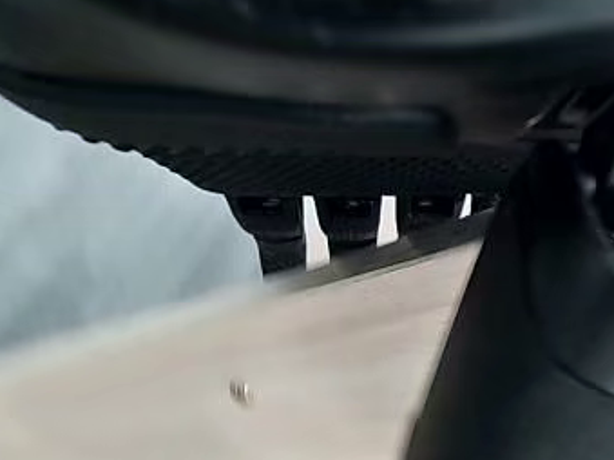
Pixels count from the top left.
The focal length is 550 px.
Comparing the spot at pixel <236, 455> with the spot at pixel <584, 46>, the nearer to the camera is the spot at pixel <584, 46>.
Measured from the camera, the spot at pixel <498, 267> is 6 centimetres away.
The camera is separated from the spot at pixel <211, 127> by 7 centimetres.
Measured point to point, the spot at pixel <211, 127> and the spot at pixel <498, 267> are 4 centimetres apart.
